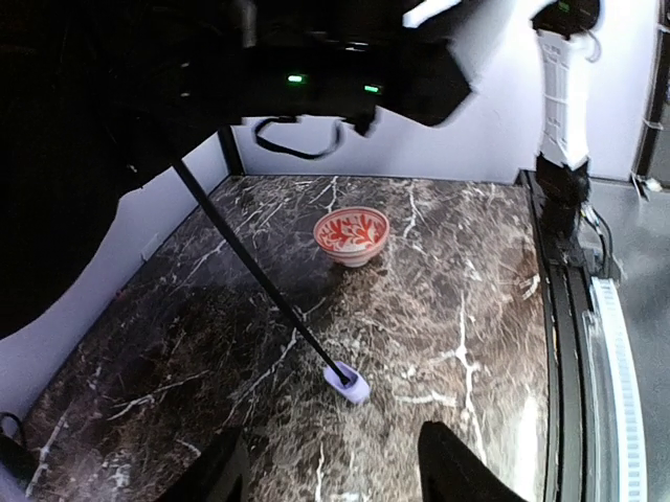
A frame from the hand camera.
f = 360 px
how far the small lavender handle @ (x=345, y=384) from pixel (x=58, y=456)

42.4 cm.

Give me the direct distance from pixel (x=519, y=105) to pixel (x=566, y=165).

28.1 cm.

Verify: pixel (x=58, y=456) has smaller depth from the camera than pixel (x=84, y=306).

Yes.

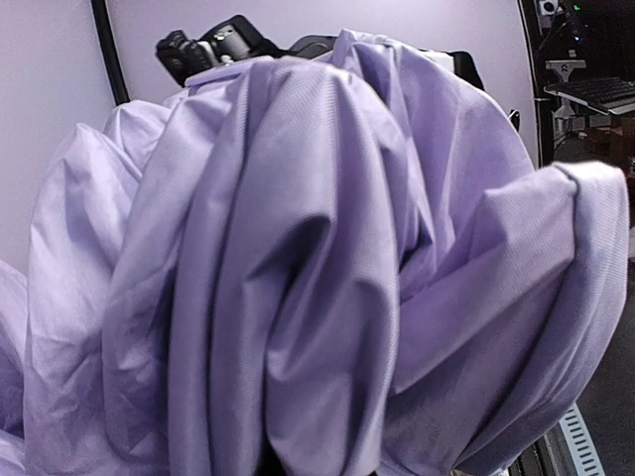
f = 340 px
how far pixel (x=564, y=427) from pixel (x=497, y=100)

66.1 cm.

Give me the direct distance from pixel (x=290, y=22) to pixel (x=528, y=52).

54.2 cm.

